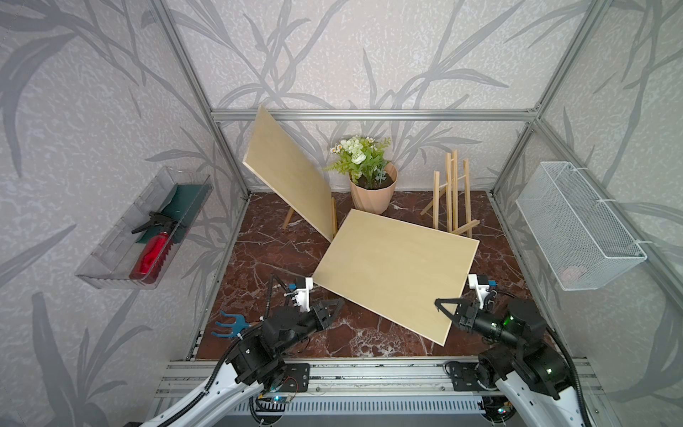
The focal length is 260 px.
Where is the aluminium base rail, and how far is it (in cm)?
(339, 393), 73.3 cm
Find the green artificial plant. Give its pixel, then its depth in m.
(365, 159), 0.932 m
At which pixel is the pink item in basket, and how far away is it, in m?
(569, 274), 0.727 m
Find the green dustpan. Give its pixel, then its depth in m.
(180, 210), 0.726 m
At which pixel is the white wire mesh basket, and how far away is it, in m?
(593, 248), 0.616 m
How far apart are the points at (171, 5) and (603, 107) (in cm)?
123.5
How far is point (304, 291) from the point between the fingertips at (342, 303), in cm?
11.7
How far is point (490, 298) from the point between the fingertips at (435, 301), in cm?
13.1
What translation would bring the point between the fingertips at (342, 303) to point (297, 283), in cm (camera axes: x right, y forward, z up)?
-11.7, -4.7, 6.8
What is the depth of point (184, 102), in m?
0.848
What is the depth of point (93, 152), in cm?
55.9
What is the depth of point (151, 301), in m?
0.719
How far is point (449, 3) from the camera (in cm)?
73.2
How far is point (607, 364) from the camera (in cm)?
71.6
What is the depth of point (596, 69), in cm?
75.1
